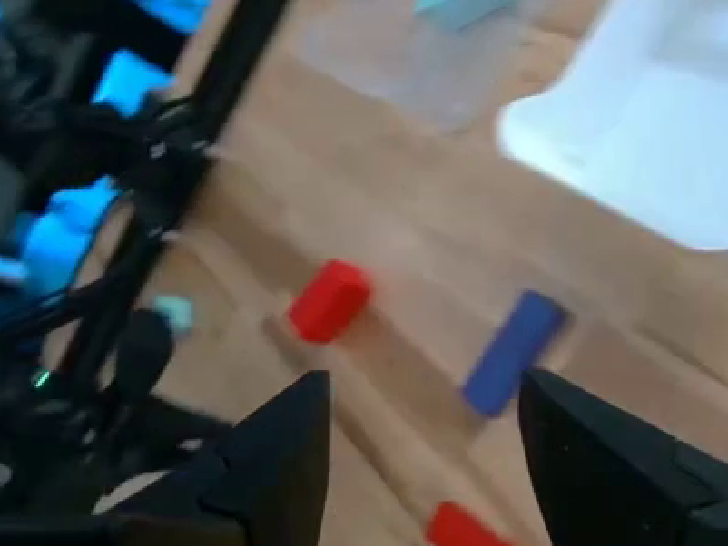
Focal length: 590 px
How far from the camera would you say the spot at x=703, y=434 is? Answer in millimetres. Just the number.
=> 271
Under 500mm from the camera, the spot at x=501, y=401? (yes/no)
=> yes
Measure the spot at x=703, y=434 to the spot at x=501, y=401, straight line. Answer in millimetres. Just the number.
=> 104
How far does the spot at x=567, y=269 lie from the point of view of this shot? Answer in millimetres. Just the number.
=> 339
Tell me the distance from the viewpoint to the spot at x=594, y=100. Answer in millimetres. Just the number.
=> 325
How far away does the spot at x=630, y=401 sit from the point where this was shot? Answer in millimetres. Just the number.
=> 297
